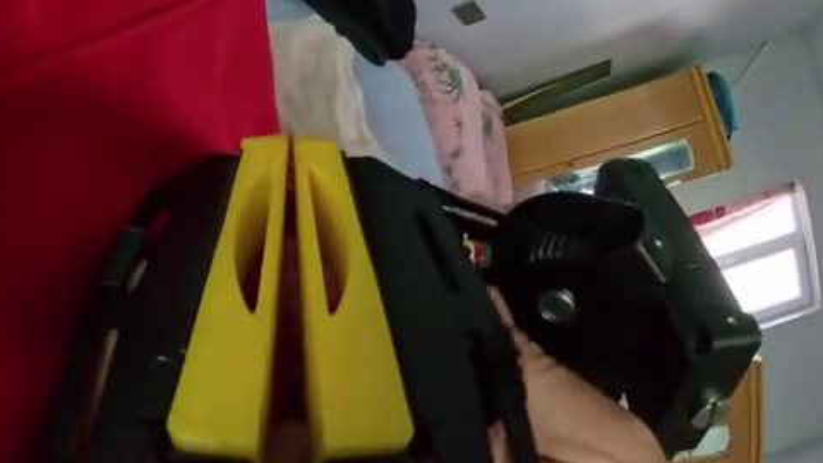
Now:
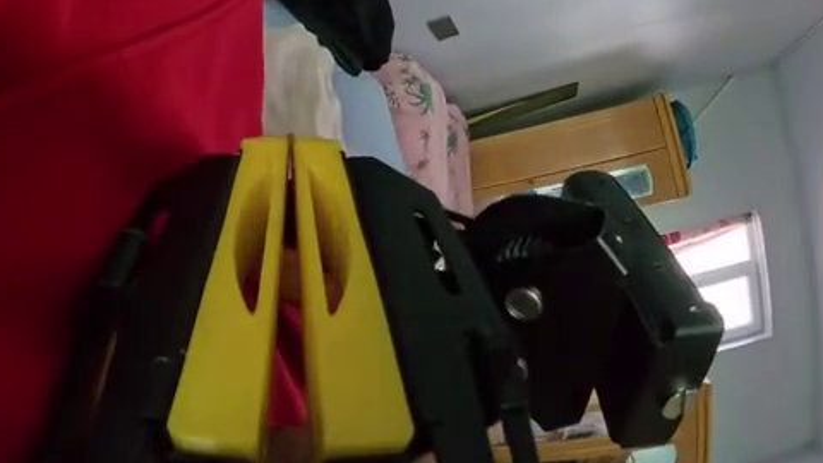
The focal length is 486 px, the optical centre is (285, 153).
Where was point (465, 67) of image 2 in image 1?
[495, 51]
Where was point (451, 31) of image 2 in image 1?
[477, 15]
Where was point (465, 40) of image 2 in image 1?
[493, 23]
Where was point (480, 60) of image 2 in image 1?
[511, 43]
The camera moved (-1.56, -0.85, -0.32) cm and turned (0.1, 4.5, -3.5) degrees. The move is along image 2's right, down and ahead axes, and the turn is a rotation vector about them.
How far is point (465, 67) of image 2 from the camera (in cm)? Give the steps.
Same point in image 1: (495, 51)
Lens distortion: too large to triangulate
Estimated depth: about 179.1 cm
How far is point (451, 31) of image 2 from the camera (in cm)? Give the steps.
Same point in image 1: (477, 15)
Lens distortion: too large to triangulate
Estimated depth: about 154.4 cm
